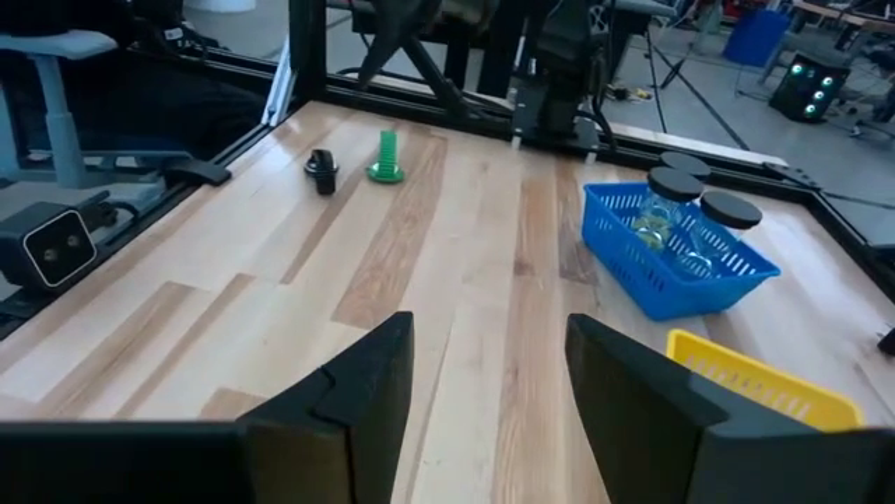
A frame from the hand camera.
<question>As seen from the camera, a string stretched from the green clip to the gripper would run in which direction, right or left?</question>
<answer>right</answer>
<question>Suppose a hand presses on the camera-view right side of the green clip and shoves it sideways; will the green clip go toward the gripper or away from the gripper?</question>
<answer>away from the gripper</answer>
